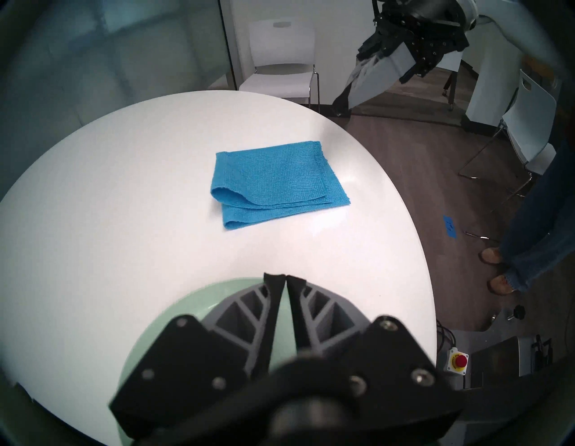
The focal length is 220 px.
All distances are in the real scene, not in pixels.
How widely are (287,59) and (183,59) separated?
0.73m

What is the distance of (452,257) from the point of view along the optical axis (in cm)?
97.6

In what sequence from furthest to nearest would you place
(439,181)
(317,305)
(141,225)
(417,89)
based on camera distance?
(417,89), (439,181), (141,225), (317,305)

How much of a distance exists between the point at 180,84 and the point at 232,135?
1.10 meters

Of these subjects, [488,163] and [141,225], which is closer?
[141,225]

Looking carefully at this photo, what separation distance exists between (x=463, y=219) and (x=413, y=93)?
178.3 cm

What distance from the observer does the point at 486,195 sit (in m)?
1.21

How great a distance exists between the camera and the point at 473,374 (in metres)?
0.56

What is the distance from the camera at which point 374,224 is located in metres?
0.23

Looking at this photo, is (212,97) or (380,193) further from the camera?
(212,97)

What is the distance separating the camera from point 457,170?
4.487ft

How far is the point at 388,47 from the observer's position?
168 mm

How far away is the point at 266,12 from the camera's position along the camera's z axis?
1290 mm

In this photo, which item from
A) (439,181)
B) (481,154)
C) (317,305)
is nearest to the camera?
(317,305)

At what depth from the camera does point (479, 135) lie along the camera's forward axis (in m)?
1.66

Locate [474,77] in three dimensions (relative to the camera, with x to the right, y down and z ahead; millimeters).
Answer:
(2988, -2279, 2700)

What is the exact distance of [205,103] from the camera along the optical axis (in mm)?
463

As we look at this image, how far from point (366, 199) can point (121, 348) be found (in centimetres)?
28.4

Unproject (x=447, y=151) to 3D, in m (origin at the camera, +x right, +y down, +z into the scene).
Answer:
(1.227, -0.528, 1.504)

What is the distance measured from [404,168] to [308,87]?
815 mm

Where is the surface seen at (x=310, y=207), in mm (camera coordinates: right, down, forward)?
(28, -16, 242)

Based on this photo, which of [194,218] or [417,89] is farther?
[417,89]

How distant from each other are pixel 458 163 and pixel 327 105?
3.658ft
